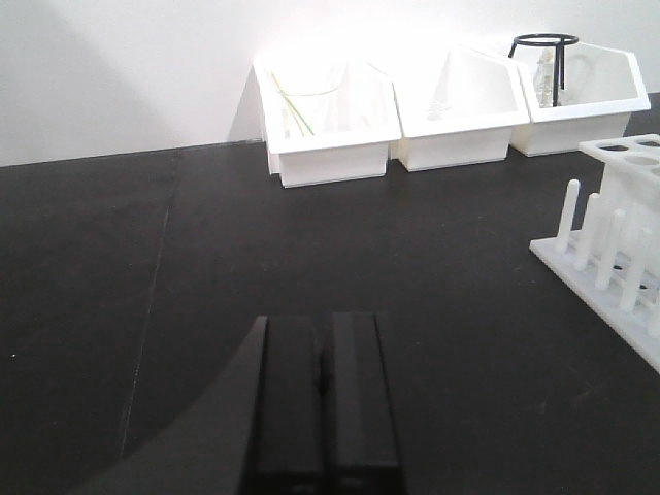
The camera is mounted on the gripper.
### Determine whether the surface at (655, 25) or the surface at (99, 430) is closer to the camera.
surface at (99, 430)

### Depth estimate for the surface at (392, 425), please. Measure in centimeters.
7.9

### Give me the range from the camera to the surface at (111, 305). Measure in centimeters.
43.3

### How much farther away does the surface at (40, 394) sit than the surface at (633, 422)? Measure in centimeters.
5.0

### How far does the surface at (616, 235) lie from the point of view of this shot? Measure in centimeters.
37.9

